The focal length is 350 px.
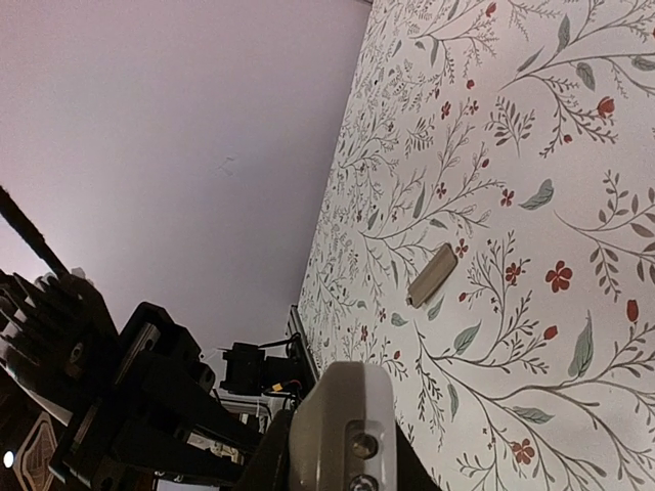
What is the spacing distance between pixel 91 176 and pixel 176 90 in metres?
0.259

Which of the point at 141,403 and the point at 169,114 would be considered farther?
the point at 169,114

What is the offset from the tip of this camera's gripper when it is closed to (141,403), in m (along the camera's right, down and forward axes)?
(-0.083, 0.017, 0.034)

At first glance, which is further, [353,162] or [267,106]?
[267,106]

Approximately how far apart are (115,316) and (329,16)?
834 mm

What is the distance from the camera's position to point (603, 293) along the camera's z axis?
12.6 centimetres

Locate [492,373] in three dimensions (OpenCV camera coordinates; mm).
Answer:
(99, 78, 186)

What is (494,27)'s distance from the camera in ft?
0.744

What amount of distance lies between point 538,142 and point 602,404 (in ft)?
0.492

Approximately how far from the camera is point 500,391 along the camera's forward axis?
0.176 metres

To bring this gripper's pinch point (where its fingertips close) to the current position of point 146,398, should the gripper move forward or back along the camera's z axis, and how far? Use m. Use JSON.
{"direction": "forward", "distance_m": 0.036}

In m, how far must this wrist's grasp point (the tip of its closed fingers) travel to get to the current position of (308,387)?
0.474

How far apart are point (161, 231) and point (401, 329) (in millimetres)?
579

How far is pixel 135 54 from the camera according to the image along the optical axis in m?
0.581

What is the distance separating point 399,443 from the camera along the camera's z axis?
7.3cm

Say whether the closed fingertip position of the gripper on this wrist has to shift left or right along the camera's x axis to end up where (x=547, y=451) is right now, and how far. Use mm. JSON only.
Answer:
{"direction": "right", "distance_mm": 109}

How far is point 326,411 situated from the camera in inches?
2.39

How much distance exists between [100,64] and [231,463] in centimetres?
78.8

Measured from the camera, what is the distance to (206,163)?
0.676m

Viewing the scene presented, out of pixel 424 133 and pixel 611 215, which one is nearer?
pixel 611 215

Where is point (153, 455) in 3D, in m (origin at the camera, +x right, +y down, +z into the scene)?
(-0.071, 0.085, 0.111)

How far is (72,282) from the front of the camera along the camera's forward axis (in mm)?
75

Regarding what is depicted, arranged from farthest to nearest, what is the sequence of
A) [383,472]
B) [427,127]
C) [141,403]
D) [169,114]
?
[169,114] → [427,127] → [141,403] → [383,472]

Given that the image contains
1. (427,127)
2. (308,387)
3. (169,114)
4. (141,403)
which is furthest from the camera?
(169,114)

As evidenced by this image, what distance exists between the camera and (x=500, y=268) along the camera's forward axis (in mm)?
201

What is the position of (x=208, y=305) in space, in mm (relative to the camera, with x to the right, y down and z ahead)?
(-273, 137, 750)

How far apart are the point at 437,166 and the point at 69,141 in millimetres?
735
